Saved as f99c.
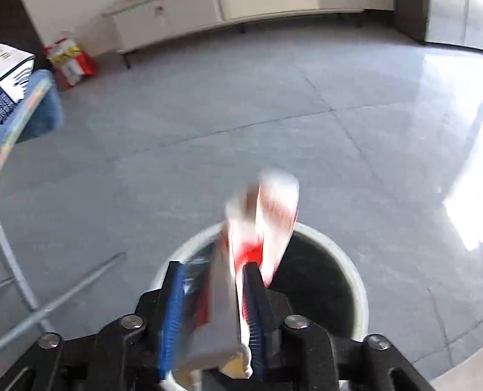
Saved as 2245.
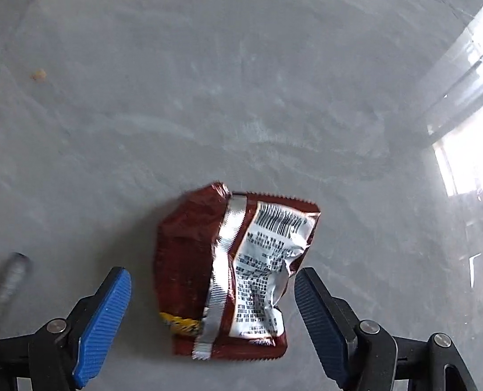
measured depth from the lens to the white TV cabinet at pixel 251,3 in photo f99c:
125 cm
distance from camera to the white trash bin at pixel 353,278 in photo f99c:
28 cm
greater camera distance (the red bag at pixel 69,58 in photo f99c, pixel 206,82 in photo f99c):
The red bag at pixel 69,58 in photo f99c
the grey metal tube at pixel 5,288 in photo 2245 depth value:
14 cm
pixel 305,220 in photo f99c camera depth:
63 cm
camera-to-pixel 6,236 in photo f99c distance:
73 cm
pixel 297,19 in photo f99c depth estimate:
152 cm
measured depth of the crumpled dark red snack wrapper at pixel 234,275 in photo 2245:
13 cm
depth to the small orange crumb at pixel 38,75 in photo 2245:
19 cm
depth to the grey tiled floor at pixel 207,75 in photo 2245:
20 cm
